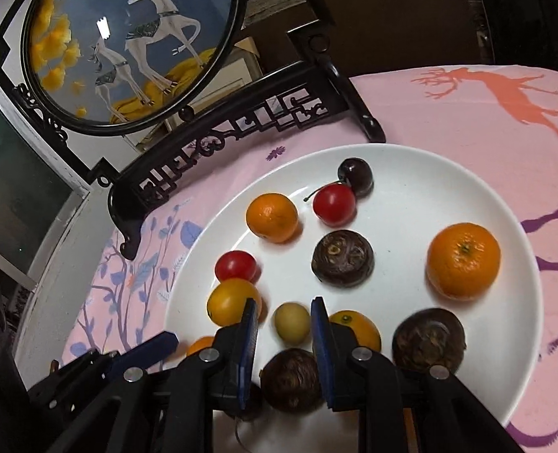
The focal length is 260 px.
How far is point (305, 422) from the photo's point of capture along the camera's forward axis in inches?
4.66

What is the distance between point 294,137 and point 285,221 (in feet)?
0.541

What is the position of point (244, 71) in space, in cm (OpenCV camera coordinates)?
(-14.3, -63.3, 90.7)

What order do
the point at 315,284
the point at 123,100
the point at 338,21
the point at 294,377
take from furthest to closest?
the point at 338,21
the point at 123,100
the point at 315,284
the point at 294,377

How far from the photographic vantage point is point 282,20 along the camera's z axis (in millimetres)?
732

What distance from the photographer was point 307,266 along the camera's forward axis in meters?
0.190

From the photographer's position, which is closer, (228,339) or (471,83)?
(228,339)

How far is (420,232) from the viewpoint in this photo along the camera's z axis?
0.159 metres

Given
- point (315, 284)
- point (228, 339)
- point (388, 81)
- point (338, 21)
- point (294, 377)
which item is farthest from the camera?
point (338, 21)

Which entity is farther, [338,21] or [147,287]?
[338,21]

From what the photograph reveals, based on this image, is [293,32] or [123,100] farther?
[123,100]

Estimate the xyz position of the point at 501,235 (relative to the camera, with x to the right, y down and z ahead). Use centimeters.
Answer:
(13.0, 0.3, 10.9)

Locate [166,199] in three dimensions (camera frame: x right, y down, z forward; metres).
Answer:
(-0.175, -0.043, 0.376)

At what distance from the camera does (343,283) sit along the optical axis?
15.5 cm

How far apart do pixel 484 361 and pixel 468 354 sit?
0.43 inches

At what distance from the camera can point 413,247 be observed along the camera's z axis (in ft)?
0.512

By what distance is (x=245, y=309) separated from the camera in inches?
4.39

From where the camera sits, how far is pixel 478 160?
0.172 m

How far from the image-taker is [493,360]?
0.275 ft

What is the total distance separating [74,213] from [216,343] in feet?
4.363

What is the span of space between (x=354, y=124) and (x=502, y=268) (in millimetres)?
232

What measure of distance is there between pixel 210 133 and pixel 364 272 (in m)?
0.255

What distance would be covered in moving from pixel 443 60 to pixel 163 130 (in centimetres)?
137.2
